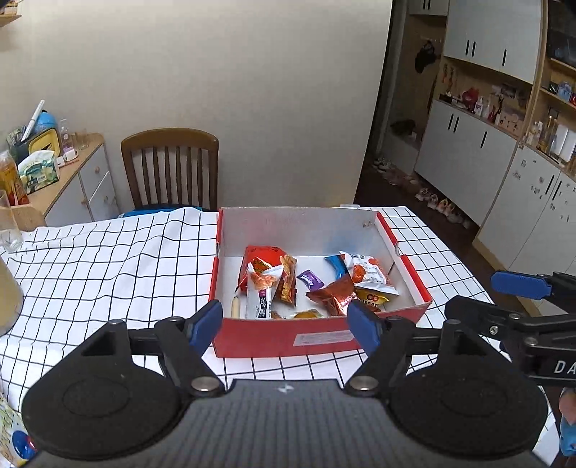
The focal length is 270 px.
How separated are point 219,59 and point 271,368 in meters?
1.070

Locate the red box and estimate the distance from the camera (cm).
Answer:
[317, 338], 31.5 cm

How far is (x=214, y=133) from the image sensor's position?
3.548 feet

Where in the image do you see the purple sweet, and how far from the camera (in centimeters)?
(310, 279), 45.7 centimeters

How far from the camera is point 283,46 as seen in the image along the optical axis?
2.957 feet

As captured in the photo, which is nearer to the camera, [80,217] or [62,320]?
[62,320]

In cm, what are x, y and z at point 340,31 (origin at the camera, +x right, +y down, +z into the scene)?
(24.0, -90.6, 89.1)

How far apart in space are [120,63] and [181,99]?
0.323 meters

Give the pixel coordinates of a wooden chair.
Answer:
(169, 166)

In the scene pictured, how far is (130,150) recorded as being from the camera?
3.177ft

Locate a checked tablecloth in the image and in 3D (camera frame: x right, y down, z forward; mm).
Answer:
(107, 259), at (-344, 38, 443)

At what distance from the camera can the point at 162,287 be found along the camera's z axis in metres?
0.416

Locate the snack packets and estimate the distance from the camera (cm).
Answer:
[284, 284], 40.2 cm

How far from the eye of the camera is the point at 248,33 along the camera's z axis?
2.719 feet

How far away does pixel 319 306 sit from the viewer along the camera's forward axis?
0.418m

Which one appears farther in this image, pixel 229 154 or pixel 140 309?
pixel 229 154

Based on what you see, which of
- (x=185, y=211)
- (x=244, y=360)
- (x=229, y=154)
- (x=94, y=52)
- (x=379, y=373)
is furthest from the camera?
(x=229, y=154)

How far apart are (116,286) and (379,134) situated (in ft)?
10.387

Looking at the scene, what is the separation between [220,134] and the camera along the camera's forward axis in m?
1.092

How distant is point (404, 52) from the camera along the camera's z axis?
2208mm

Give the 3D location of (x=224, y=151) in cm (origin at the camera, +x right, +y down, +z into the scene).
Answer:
(-27.0, -39.8, 114.9)

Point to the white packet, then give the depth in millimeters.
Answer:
(367, 271), 392 millimeters

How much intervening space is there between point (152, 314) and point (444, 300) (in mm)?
520
